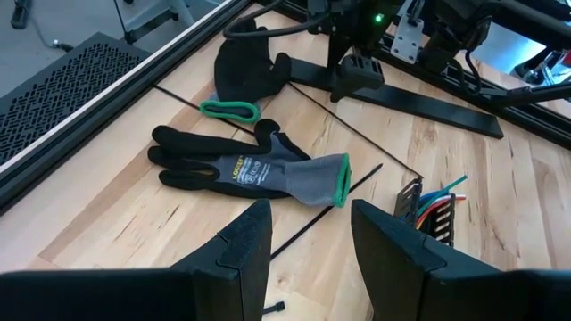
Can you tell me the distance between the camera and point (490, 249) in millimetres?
377

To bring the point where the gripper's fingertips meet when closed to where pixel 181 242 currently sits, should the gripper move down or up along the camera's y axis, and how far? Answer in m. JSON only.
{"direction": "down", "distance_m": 0.060}

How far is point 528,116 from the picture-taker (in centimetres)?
55.3

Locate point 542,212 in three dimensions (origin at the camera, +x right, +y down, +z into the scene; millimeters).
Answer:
(391, 76, 440)

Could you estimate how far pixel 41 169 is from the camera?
0.285 m

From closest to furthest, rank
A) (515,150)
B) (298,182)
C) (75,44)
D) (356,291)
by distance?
(356,291) → (298,182) → (515,150) → (75,44)

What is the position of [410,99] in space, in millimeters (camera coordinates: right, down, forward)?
(215, -112, 503)

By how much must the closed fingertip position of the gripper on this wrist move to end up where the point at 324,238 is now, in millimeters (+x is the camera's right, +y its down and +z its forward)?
(31, 66, 218)

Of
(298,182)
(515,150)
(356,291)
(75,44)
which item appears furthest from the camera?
(75,44)

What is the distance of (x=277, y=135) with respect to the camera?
354 millimetres

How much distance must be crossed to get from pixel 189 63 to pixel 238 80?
8.3 cm

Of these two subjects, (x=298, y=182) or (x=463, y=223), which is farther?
(x=463, y=223)

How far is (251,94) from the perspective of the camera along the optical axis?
1.353 ft

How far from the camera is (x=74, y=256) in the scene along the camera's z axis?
0.258 meters

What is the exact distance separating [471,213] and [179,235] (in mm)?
385

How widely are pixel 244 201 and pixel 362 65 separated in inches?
9.41

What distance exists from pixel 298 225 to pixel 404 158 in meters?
0.207

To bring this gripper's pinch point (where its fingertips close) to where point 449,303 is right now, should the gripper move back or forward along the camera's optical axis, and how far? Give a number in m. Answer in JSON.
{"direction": "back", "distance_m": 0.057}

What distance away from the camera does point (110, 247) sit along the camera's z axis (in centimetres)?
26.9

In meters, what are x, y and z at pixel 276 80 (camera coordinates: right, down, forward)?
(-0.018, -0.126, 0.441)

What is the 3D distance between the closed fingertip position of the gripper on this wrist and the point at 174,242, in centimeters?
22.3

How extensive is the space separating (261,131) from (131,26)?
168.6 cm

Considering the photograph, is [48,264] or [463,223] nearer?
[48,264]

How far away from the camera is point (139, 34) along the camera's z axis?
64.28 inches

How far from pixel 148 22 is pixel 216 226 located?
1.790m

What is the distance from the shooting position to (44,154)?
0.949ft

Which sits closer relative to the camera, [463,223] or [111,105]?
[111,105]
